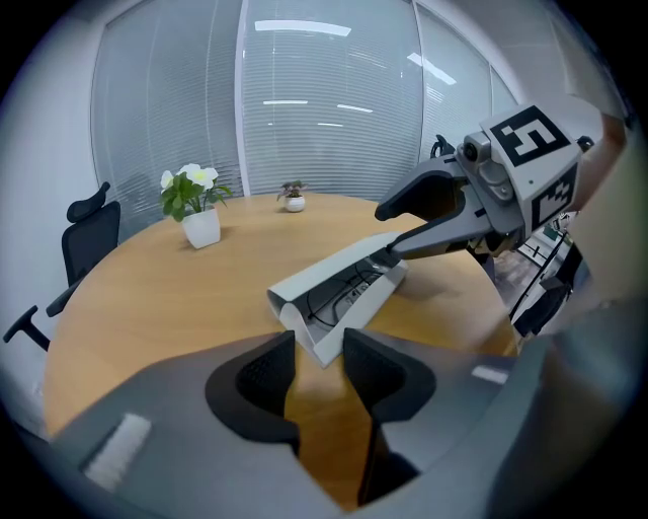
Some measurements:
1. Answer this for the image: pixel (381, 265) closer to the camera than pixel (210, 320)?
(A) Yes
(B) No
(B) No
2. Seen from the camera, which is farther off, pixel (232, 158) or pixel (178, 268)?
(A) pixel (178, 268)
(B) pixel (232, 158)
(B) pixel (232, 158)
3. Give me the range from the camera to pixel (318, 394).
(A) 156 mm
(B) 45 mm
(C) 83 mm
(C) 83 mm
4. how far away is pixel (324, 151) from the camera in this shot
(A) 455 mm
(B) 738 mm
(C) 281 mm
(B) 738 mm
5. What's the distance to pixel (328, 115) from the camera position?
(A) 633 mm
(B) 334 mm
(A) 633 mm
